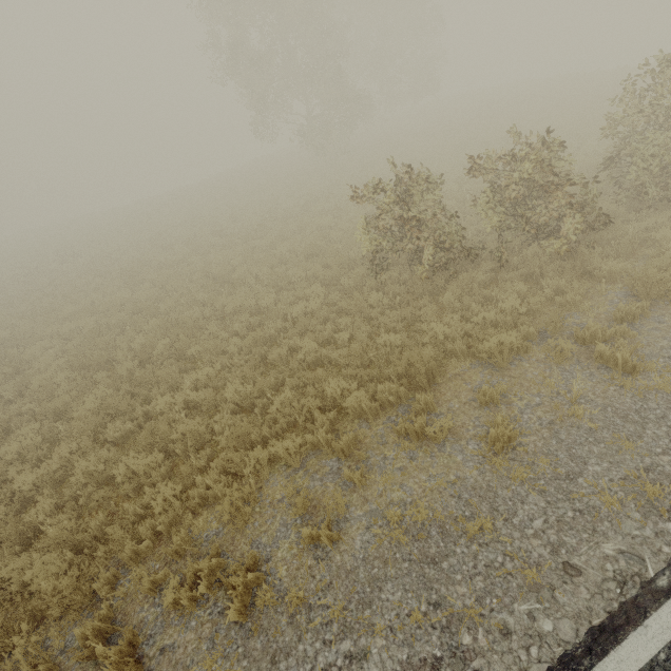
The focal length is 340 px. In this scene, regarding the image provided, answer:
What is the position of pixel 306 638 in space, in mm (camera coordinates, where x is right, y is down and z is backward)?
(-313, 3264, -3635)

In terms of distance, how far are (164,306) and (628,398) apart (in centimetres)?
1195

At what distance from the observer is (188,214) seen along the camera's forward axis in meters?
23.6

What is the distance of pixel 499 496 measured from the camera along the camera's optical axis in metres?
4.29

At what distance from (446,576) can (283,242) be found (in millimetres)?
13016

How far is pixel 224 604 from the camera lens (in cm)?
411

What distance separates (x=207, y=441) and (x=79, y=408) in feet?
11.1

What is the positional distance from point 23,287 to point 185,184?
34153 mm

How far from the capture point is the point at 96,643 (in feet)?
13.0

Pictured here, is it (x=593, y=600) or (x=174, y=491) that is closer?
(x=593, y=600)

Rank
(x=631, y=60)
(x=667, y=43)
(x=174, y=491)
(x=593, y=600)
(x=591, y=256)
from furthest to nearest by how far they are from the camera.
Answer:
1. (x=667, y=43)
2. (x=631, y=60)
3. (x=591, y=256)
4. (x=174, y=491)
5. (x=593, y=600)

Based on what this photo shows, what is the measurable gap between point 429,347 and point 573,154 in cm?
1218

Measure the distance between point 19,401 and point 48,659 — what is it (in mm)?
7472

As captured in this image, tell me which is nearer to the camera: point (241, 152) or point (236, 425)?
point (236, 425)

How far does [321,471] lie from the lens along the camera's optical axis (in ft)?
17.2

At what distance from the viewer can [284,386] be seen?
287 inches

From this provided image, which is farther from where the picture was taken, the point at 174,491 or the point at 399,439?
the point at 174,491

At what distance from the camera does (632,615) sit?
10.1 ft

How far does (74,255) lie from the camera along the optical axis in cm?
2219

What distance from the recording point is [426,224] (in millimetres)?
8350

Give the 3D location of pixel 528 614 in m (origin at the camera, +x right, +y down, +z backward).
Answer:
(1.90, 2.75, -3.34)

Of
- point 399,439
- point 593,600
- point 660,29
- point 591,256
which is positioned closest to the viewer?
point 593,600
